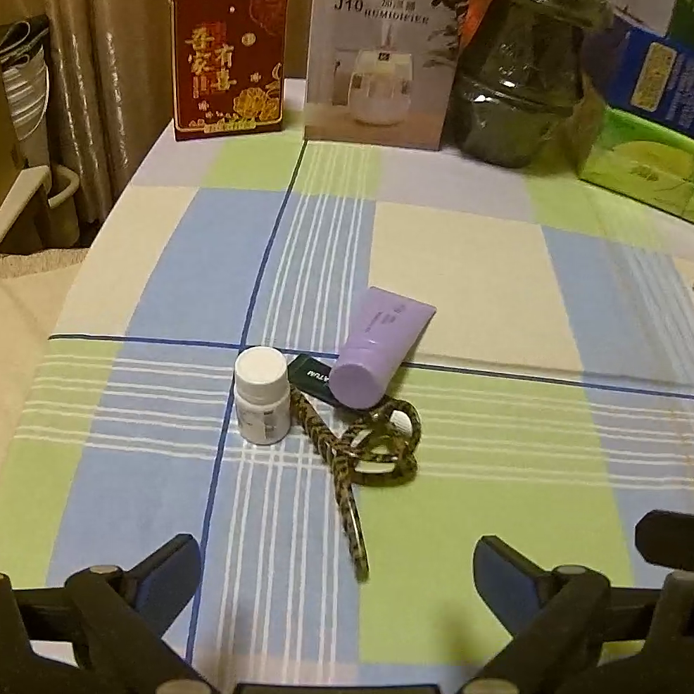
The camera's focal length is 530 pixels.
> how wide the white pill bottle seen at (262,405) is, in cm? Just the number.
2.7
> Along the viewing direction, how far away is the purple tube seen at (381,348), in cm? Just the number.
26.1
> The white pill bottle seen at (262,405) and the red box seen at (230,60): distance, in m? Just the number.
0.337
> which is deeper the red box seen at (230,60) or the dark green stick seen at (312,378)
red box
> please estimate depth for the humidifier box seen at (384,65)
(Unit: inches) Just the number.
15.2
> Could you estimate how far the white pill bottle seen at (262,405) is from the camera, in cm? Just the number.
24.2
